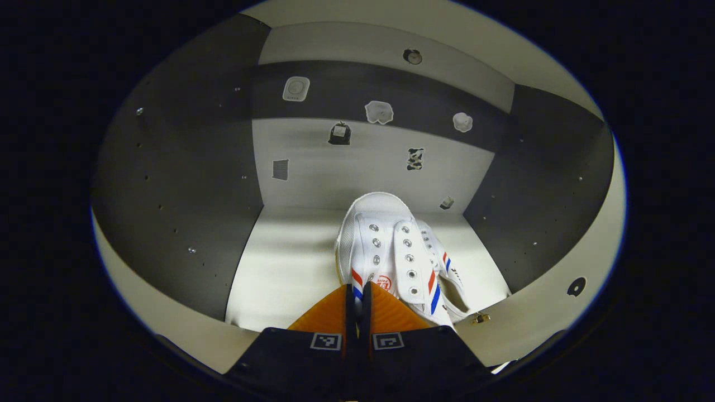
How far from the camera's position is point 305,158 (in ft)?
1.007

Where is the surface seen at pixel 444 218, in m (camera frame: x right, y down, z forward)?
(0.229, 0.043, 0.425)

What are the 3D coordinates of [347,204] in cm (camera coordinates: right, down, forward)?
(-2.2, 0.2, 38.5)

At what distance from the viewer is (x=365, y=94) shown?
24.1 centimetres

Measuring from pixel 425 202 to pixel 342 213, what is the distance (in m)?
0.203

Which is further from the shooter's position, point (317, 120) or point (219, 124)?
point (317, 120)

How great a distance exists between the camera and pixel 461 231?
1.252 ft

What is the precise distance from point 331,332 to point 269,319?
183 millimetres

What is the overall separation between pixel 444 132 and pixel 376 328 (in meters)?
0.363

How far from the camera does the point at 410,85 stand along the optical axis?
0.763ft

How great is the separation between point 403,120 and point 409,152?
7.3 centimetres

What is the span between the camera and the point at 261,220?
33.5 centimetres

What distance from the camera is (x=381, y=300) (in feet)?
0.348

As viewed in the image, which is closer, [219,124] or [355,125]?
[219,124]

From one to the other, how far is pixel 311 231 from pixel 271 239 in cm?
7.9

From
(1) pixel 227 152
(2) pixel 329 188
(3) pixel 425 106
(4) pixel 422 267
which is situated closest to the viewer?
(4) pixel 422 267

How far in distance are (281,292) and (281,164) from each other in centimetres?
25.2

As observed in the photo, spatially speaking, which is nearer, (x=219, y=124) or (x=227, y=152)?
(x=219, y=124)

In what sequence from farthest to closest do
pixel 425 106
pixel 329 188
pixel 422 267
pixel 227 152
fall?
pixel 329 188
pixel 425 106
pixel 227 152
pixel 422 267

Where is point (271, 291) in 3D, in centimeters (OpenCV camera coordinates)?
(-12.8, 14.8, 21.4)

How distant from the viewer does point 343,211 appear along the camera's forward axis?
1.274ft

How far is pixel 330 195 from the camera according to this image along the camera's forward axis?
36.7 centimetres

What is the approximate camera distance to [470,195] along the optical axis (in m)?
0.411
